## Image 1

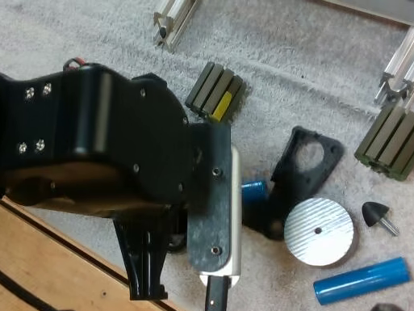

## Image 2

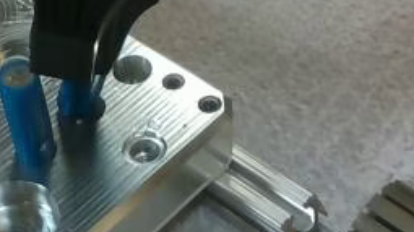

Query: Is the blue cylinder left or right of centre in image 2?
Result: left
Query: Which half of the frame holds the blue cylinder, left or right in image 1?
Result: right
